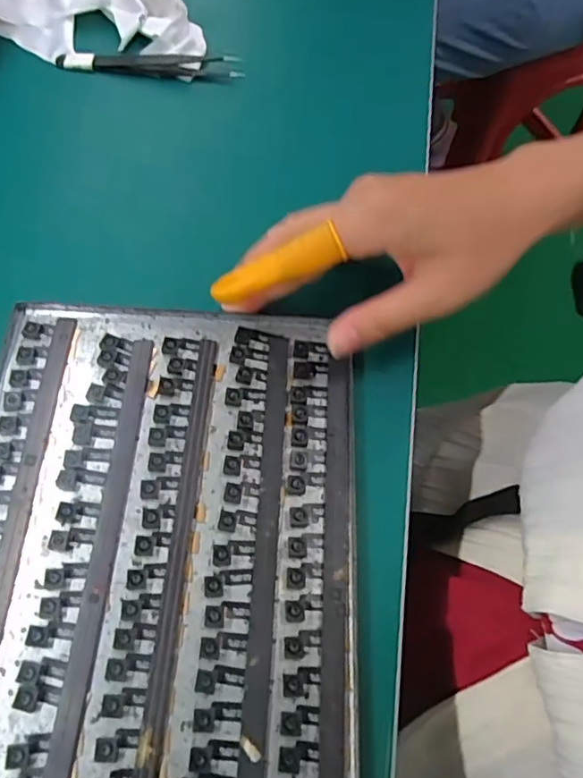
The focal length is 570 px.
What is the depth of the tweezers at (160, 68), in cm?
38.1
